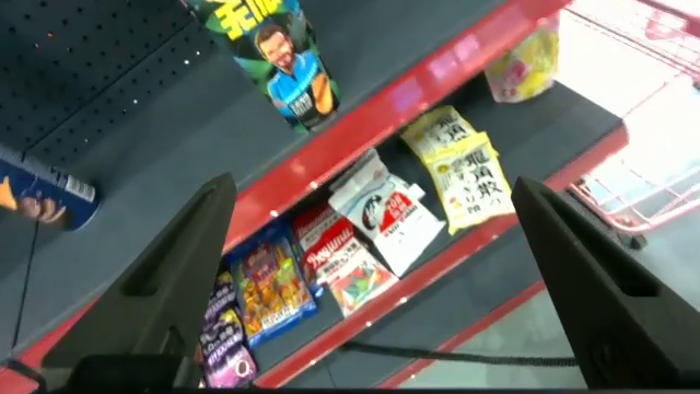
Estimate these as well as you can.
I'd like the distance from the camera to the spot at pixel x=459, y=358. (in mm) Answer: ~943 millimetres
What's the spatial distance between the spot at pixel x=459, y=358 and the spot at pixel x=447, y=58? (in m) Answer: ~0.827 metres
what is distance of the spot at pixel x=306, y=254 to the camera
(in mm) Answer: ~755 millimetres
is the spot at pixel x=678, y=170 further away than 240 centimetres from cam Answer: nope
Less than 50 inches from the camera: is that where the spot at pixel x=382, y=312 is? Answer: yep
